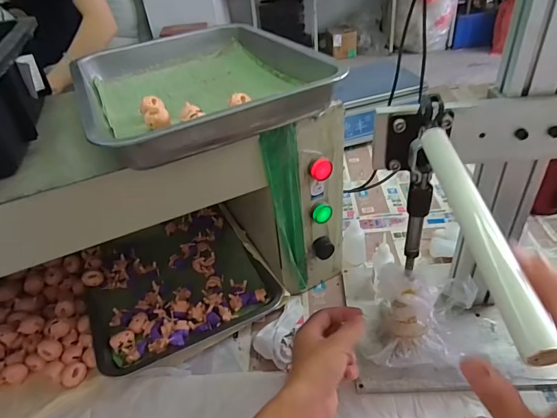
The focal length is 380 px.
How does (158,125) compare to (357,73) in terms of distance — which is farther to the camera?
(357,73)

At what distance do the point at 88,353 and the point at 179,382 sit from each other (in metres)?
0.129

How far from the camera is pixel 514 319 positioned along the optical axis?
195 millimetres

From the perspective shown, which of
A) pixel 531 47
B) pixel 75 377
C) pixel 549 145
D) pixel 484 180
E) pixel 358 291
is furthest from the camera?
pixel 358 291

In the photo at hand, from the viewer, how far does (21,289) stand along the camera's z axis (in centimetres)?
60.4

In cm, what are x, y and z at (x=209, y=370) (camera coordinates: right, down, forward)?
(-9.1, 21.4, 49.5)

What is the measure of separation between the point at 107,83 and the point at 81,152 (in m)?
0.199

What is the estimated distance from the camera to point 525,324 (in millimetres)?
189

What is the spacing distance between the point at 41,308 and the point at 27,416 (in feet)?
0.525

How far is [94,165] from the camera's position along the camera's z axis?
1.276 ft

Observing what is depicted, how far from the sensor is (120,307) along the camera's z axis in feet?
1.842

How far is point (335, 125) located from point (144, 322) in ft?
1.220

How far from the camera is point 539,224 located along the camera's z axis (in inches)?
25.35

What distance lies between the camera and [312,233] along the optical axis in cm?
52.9

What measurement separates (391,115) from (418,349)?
0.288m

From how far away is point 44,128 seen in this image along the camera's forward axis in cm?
47.5

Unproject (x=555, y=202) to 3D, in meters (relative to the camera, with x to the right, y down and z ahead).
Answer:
(0.480, -0.011, 0.653)

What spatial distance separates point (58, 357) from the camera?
0.501 metres

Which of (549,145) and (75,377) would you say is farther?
(75,377)

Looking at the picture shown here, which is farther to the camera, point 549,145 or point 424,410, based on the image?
point 424,410

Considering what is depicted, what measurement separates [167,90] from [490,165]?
0.413 metres

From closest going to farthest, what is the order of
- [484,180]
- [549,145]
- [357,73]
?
[549,145], [484,180], [357,73]

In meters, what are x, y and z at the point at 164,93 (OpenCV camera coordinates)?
(-0.154, -0.155, 0.533)
